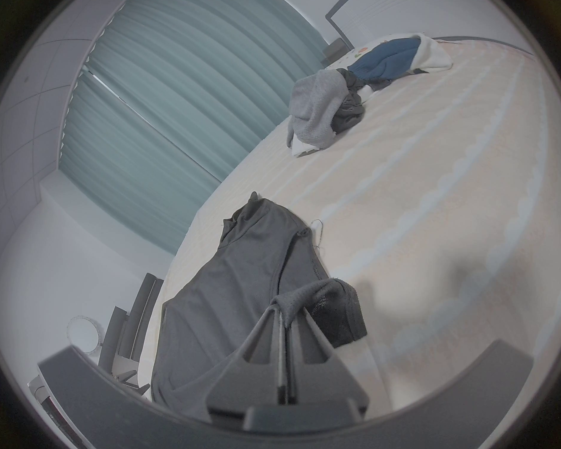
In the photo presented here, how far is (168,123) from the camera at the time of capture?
1.119 metres

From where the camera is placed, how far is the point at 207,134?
1.263 m

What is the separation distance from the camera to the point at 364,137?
228 mm

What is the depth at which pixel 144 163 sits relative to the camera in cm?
130.8

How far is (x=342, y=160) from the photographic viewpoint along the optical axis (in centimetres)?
23.3

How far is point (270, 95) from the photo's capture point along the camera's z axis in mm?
1135

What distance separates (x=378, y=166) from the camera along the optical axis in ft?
0.570

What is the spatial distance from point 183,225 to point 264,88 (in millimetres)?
1893

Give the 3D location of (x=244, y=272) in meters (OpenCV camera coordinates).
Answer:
(-0.059, 0.077, 0.242)

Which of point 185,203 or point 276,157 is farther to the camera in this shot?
point 185,203

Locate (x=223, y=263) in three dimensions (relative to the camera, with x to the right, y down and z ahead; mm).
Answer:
(-122, 83, 311)

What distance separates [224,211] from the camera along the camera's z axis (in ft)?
1.858

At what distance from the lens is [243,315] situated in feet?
0.603

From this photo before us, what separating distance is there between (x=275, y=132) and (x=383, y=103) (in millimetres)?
742

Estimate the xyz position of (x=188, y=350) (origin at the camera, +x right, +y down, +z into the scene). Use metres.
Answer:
(-0.181, 0.248, 0.222)

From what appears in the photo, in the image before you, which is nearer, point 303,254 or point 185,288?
point 303,254

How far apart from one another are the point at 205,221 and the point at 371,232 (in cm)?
77.9

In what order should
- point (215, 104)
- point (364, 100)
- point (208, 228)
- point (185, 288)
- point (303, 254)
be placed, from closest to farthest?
point (303, 254)
point (364, 100)
point (185, 288)
point (208, 228)
point (215, 104)

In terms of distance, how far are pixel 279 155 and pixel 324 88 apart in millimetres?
275

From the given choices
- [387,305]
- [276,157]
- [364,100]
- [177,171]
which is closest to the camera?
[387,305]

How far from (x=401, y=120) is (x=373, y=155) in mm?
97

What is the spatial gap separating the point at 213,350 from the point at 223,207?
540 mm

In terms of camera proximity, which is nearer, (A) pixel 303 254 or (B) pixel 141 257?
(A) pixel 303 254
